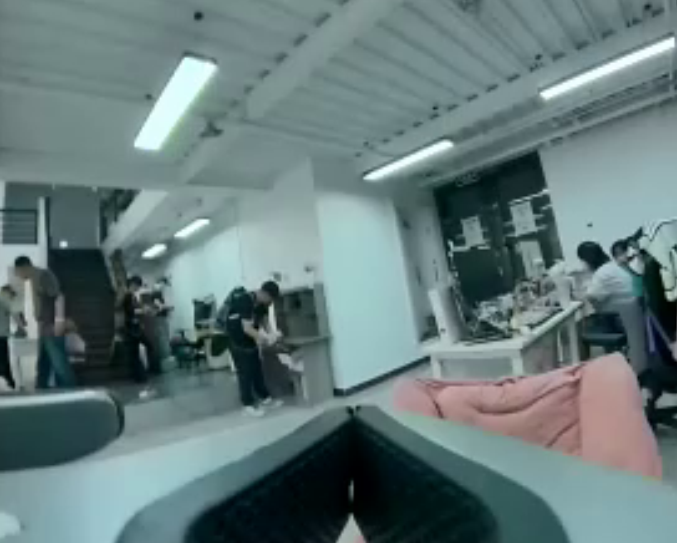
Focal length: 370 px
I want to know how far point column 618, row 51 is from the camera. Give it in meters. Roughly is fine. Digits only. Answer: 2.36
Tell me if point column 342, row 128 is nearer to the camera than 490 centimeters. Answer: yes
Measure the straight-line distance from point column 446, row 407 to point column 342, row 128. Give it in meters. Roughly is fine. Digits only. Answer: 3.32
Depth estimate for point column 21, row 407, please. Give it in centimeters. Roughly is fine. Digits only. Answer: 11
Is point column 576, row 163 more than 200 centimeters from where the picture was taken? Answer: yes
